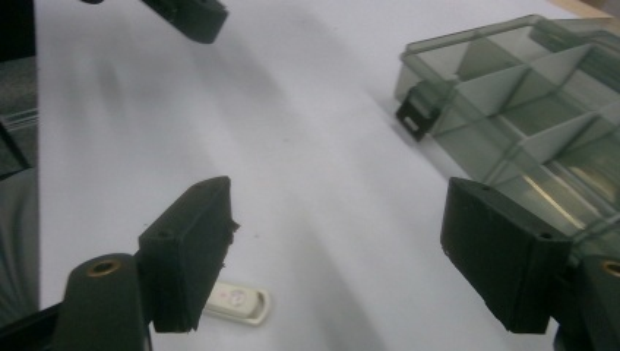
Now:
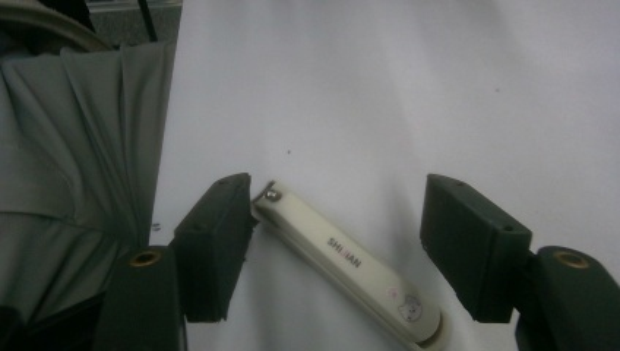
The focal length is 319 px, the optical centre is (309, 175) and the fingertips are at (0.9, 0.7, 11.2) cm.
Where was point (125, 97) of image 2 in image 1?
[2, 233]
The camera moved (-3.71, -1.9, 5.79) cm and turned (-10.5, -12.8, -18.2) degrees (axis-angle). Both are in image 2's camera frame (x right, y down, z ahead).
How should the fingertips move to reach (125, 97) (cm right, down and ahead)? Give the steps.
Same point in image 1: (2, 233)
Lens distortion: small
Without the rotation = (2, 233) rotated by (10.5, 12.8, 18.2) degrees = (120, 97)
Shift in x = 120 − 125 = -5 px, too small to triangulate
Estimated depth ≈ 20.1 cm
Right of the camera = (x − centre x) × depth / focal length = (125 − 309) × 20.1 / 319 = -11.6 cm
Down from the camera = (y − centre y) × depth / focal length = (97 − 175) × 20.1 / 319 = -4.9 cm
Offset = (right, down, depth) − fingertips = (-11.6, -4.9, 20.1) − (0.9, 0.7, 11.2) = (-12.5, -5.6, 8.9) cm
Between the fingers? no
